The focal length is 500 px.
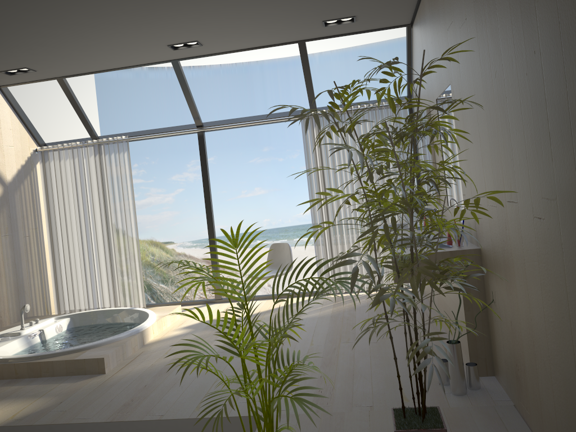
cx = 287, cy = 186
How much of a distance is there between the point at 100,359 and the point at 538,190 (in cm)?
332

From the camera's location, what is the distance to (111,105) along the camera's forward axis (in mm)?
14962

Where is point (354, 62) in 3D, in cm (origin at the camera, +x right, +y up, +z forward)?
(211, 390, 1575)

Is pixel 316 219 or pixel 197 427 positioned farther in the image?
pixel 316 219

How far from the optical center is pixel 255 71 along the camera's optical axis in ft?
53.2

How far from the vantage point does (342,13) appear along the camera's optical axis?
14.5 feet

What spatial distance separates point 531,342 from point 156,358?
292 centimetres

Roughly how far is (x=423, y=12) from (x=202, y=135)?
291 cm

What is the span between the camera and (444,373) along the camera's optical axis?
116 inches

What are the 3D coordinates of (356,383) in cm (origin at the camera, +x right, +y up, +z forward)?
(43, -123, 311)

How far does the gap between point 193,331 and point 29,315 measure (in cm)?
226

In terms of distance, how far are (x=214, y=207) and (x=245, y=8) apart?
12.3 metres

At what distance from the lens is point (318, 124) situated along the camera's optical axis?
1797 millimetres

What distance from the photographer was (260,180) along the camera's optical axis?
1618cm

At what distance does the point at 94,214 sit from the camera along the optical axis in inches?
237

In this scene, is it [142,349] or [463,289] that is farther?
[142,349]

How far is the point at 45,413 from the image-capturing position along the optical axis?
10.4 feet

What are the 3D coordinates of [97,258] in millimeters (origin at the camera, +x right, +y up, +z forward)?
(-2319, -878, 6046)

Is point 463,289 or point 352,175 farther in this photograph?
point 352,175

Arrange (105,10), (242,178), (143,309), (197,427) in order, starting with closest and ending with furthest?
(197,427) < (105,10) < (143,309) < (242,178)

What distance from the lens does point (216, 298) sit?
5.94m

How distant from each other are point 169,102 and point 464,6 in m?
13.9

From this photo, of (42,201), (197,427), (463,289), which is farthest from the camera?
(42,201)
